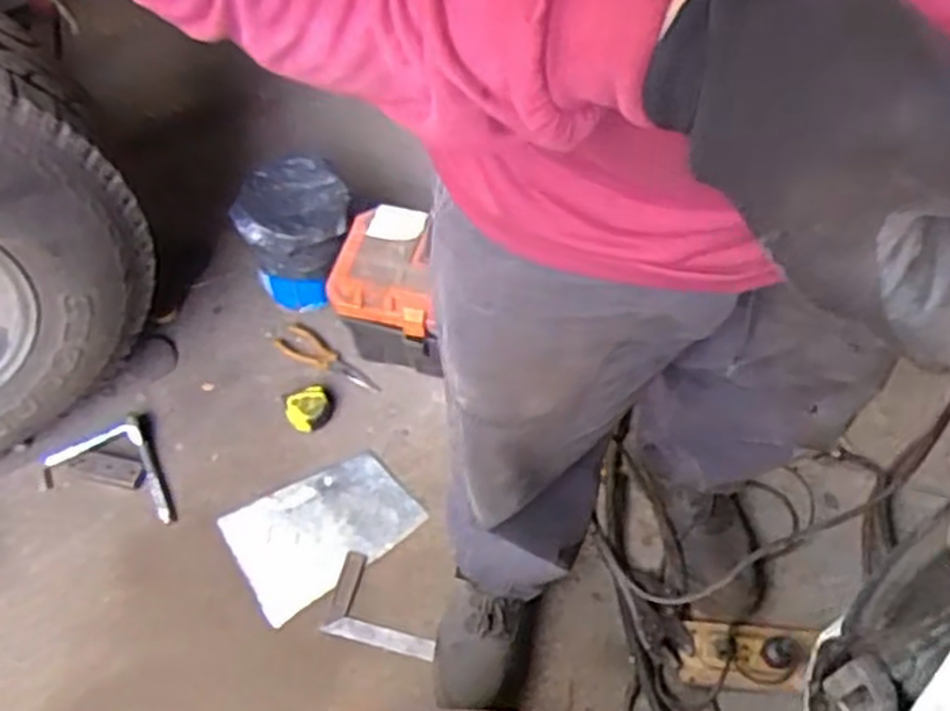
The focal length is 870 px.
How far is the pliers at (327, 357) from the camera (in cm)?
145.4
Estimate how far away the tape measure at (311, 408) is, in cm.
138.7
